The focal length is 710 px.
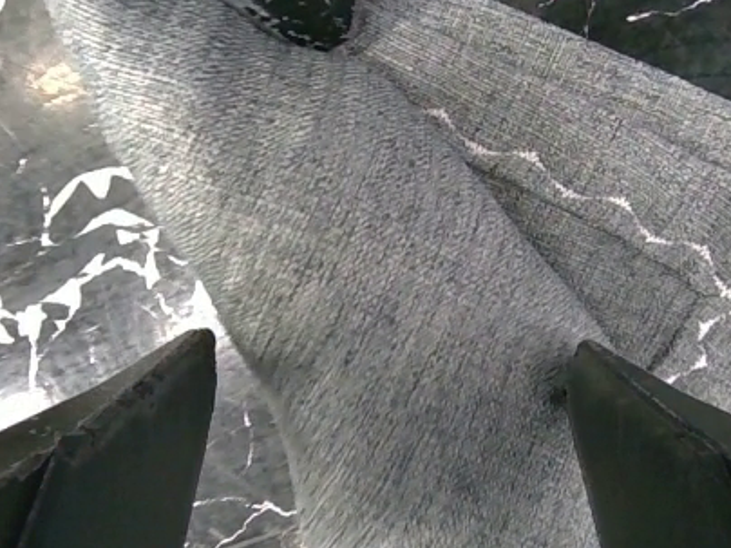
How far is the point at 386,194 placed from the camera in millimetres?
136

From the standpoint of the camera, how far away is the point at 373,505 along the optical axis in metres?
0.13

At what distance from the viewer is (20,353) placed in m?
0.19

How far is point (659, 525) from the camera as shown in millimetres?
96

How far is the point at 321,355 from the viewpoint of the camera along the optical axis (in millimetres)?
132

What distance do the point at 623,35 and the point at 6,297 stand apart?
0.549 feet

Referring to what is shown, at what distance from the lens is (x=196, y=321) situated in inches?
7.25

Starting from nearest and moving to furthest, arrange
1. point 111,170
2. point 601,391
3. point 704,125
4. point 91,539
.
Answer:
1. point 91,539
2. point 601,391
3. point 704,125
4. point 111,170

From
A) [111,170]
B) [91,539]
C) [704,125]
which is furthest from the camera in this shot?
[111,170]

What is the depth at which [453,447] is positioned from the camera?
0.13m

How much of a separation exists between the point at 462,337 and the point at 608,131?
0.06m

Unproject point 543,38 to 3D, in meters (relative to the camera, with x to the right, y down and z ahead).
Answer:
(0.040, -0.052, 0.155)

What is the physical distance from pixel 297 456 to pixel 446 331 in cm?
3.7

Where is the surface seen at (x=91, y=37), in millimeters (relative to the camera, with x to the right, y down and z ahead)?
(-48, -42, 126)

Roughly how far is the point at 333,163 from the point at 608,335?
0.08 m

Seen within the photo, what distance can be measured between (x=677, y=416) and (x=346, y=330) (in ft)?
0.20

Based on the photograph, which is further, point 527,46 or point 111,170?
point 111,170

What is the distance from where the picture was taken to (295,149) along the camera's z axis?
132mm

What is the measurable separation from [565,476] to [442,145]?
71 millimetres

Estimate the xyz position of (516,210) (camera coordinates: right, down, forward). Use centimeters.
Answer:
(3.5, -1.5, 16.4)

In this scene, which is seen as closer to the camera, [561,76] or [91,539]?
[91,539]

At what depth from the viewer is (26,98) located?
0.18 m

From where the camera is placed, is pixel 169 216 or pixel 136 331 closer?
pixel 169 216
